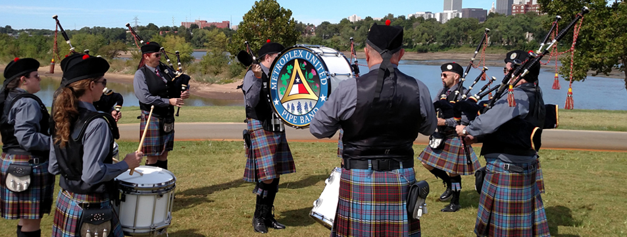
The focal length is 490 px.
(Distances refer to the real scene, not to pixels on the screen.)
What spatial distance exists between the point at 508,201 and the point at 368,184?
4.37 ft

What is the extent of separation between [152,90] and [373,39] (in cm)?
313

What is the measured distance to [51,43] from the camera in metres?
63.5

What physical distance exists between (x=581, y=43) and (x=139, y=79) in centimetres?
1484

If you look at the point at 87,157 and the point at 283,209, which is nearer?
the point at 87,157

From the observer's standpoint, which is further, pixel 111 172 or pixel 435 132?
pixel 435 132

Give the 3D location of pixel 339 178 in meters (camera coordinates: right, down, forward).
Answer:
(0.15, 0.36, 2.94)

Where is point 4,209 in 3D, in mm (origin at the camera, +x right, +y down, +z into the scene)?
(-2100, 616, 3318)

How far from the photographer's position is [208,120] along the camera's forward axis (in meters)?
12.7

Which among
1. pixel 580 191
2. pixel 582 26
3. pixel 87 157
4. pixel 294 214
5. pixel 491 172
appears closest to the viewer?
pixel 87 157

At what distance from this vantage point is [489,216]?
11.7 ft

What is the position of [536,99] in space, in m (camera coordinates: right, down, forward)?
(1.56, -0.14, 3.42)

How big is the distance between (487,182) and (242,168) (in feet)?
13.3

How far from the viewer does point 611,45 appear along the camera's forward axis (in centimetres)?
1423

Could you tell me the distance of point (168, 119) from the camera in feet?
17.2

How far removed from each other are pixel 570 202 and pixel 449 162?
1.54 meters

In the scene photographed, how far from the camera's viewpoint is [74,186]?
8.23ft

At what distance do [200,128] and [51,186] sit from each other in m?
7.78

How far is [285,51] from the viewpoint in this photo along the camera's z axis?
12.5 ft

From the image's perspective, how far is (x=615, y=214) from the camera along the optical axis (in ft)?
16.3

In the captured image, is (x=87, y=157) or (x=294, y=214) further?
(x=294, y=214)

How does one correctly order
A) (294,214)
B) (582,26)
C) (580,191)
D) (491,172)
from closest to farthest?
(491,172) → (294,214) → (580,191) → (582,26)

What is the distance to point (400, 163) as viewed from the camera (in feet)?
8.89
